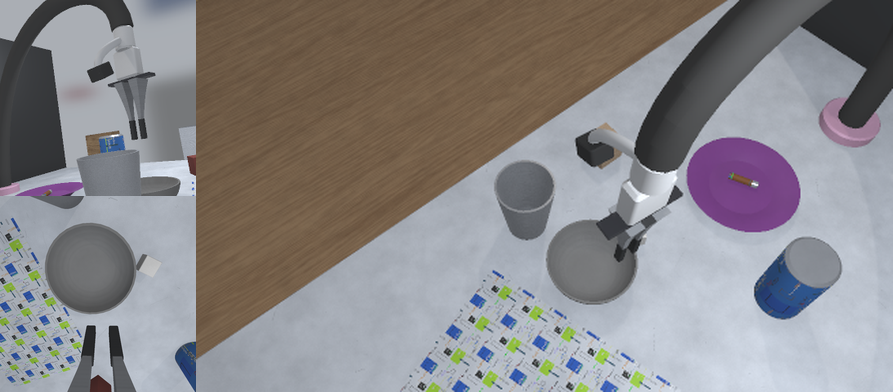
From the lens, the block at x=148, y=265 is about 19 centimeters away.
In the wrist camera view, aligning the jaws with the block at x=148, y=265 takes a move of 6 centimeters right and 5 centimeters up.
